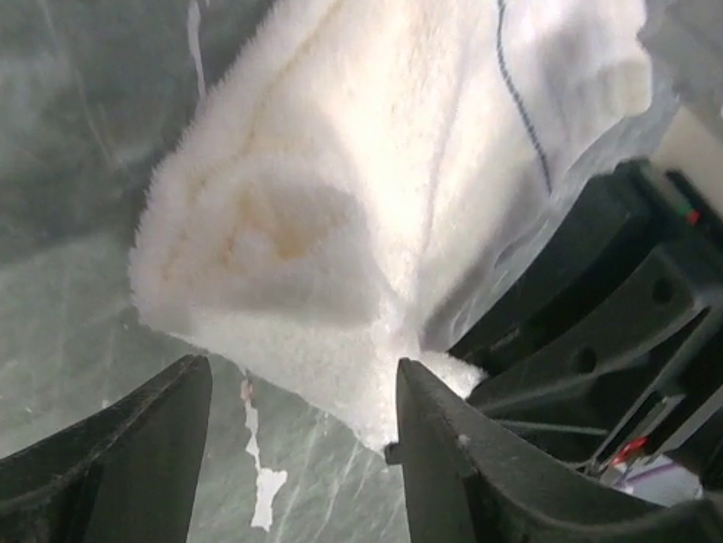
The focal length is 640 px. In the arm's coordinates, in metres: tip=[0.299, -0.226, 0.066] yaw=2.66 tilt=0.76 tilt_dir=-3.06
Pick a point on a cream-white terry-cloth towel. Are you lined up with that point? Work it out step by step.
Cream-white terry-cloth towel: pixel (523, 62)
Spot straight below the gripper: (220, 302)
Offset right in the image: about 0.142 m
Offset up in the image: about 0.047 m
Image right, in the arm's axes = (cos(yaw), sin(yaw)) = (cos(2.66), sin(2.66)) = (-0.886, 0.463)
Image up, in the arm's axes = (-sin(yaw), cos(yaw)) = (-0.463, -0.886)
Move = offset right * image right + offset up * image up = 0.142 * (-0.886, 0.463) + 0.047 * (-0.463, -0.886) = (-0.148, 0.024) m
New position = tip + move = (0.299, -0.226) + (-0.148, 0.024) = (0.151, -0.202) m
Length of the move = sqrt((-0.148)^2 + 0.024^2) = 0.150 m
Lined up (within 0.02 m)? 0.150 >= 0.02, so no
